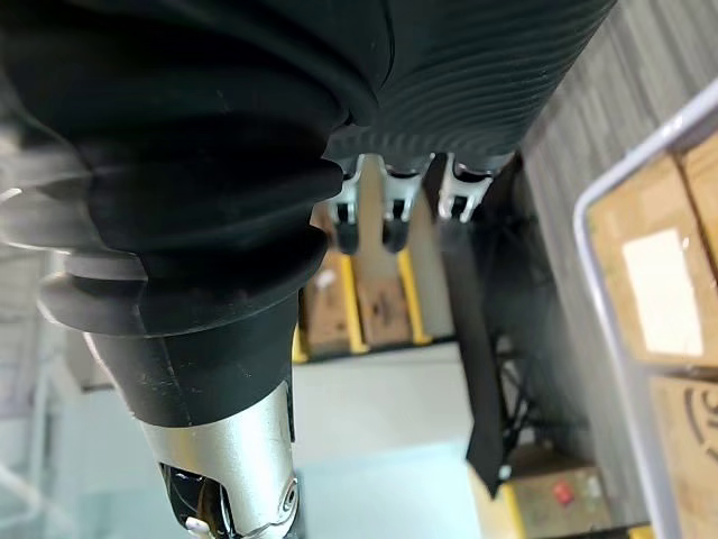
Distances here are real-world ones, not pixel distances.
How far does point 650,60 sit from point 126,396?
1.208 m

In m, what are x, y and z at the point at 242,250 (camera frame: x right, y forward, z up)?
(-0.018, 0.057, 0.005)

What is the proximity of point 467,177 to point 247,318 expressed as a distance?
11.0 centimetres

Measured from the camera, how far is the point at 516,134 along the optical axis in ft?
0.309

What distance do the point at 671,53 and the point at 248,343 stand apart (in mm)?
1151

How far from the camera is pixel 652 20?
2.558 feet

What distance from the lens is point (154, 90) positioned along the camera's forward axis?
0.041 meters

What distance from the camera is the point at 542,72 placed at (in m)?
0.074

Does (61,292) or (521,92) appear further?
(521,92)

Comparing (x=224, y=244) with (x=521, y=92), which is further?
(x=521, y=92)

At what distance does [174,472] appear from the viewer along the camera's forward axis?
0.244 feet

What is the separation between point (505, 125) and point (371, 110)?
0.043 metres

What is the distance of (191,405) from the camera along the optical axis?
0.067m

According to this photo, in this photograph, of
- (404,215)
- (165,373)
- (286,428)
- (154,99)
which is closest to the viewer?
(154,99)

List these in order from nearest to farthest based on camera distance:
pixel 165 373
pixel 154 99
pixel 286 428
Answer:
pixel 154 99, pixel 165 373, pixel 286 428

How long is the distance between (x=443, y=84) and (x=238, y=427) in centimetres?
8.5

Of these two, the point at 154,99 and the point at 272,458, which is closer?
the point at 154,99

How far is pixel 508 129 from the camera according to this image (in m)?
0.091

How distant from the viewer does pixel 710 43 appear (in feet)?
2.176

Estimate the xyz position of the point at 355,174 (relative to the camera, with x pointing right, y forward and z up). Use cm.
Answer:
(0.1, 13.1, 4.2)

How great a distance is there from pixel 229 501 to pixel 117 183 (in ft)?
0.235

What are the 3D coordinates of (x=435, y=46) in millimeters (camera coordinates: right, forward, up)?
(15, 62, 43)

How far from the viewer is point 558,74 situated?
2.96 inches
